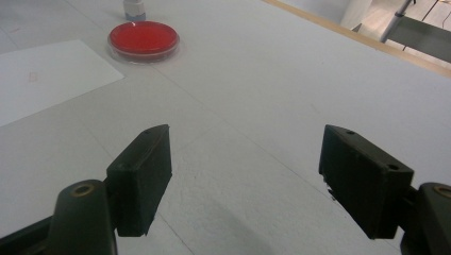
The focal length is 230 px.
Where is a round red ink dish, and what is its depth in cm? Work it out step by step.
Pixel: (143, 40)
Edges: (109, 41), (178, 41)
Size in pixels = 178 - 109 = 69 px
Real size ~ 7.4 cm
Distance = focal length * real size / size in pixels = 230 * 7.4 / 69 = 24.7 cm
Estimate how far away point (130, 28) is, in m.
0.277
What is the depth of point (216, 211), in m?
0.148
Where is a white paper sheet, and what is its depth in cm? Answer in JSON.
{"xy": [50, 72], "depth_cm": 22.3}
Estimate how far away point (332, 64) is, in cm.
30.4
